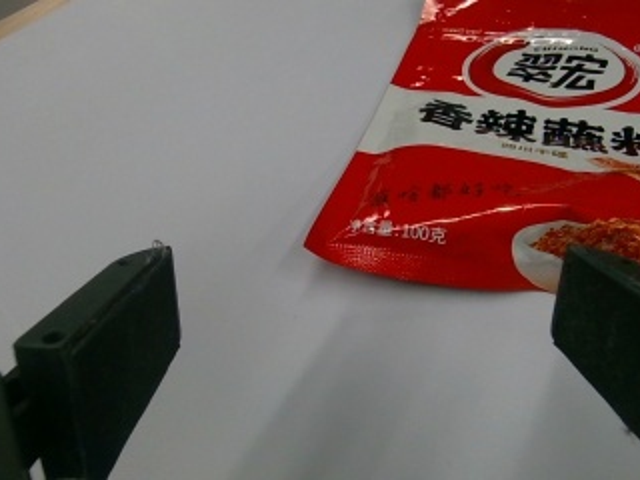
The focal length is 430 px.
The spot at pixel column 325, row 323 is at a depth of 0.161 metres.
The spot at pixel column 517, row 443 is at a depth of 0.131 metres.
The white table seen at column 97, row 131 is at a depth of 0.245 metres.
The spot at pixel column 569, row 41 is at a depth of 0.230 metres.
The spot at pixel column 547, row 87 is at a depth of 0.217 metres.
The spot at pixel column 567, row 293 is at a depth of 0.091 metres.
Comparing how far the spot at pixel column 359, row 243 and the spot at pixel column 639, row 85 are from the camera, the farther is the spot at pixel column 639, row 85.
